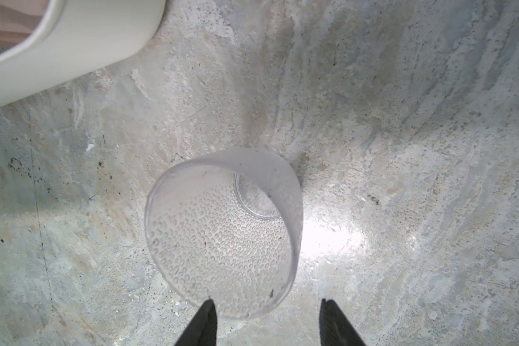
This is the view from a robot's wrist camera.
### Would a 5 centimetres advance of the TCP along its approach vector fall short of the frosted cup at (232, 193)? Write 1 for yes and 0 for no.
1

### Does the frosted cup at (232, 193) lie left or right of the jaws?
left

